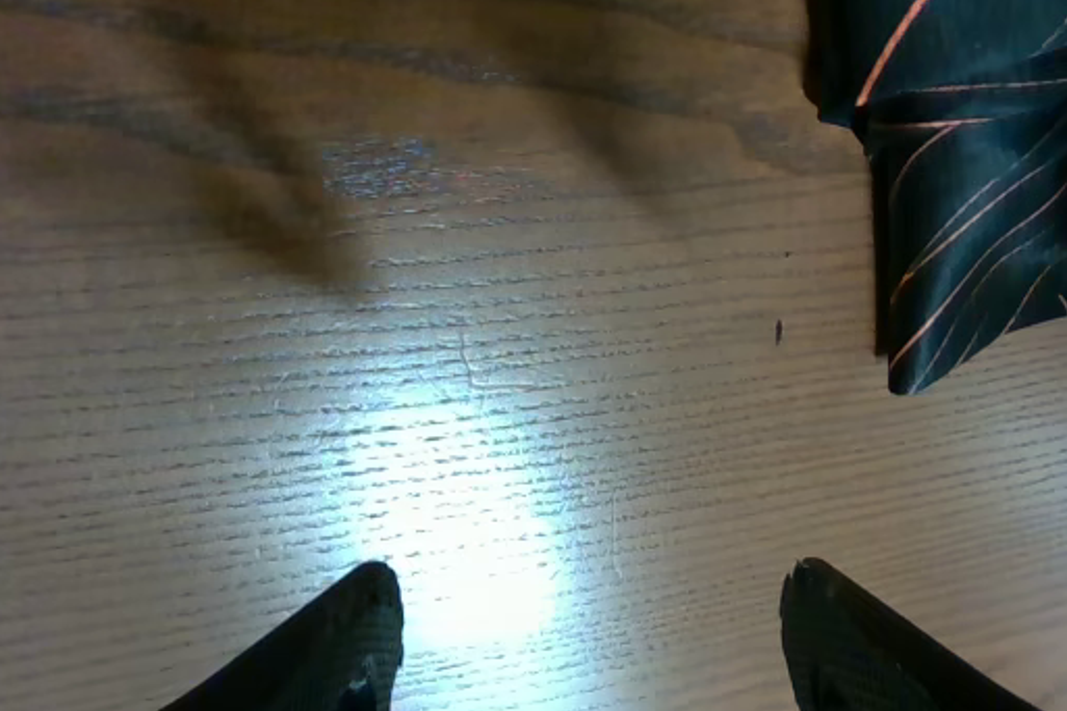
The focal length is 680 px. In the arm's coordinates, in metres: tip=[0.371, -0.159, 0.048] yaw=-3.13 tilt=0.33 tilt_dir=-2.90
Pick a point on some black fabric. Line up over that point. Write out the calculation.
Black fabric: at (1043, 98)
Where the gripper would land: (505, 417)
Offset right in the picture ≈ 0.127 m
Offset up in the picture ≈ 0.066 m
Picture right, in the arm's axes = (cos(yaw), sin(yaw)) = (cos(-3.13), sin(-3.13)) = (-1.000, -0.012)
Picture up, in the arm's axes = (-sin(yaw), cos(yaw)) = (0.012, -1.000)
Move = offset right × picture right + offset up × picture up = 0.127 × (-1.000, -0.012) + 0.066 × (0.012, -1.000) = (-0.126, -0.068) m
Target = tip + move = (0.371, -0.159) + (-0.126, -0.068) = (0.245, -0.227) m
Distance to move = √((-0.126)² + (-0.068)²) = 0.143 m
Already lined up (within 0.02 m)? 0.143 ≥ 0.02, so no
